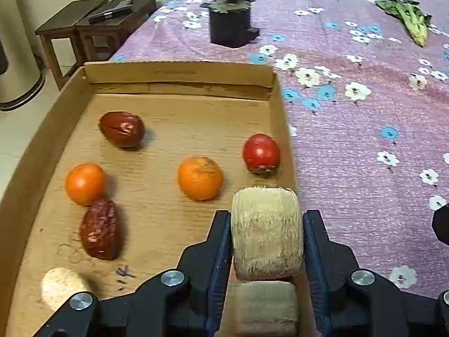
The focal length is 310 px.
Question: If this photo were mirrored left-to-right, would the wrinkled jujube at [100, 229] then appear to the left of the small red tomato-like fruit at [261, 153]?
Answer: no

Question: To keep a tool well away from the small red tomato-like fruit at [261, 153], on which side of the smooth dark red jujube at [121, 129] should it wait, left or right in the image?
Answer: left

Question: Printing this photo line by line beginning at the top, would the small red tomato-like fruit at [261, 153] start printing earlier than the wrinkled jujube at [100, 229]?
Answer: yes

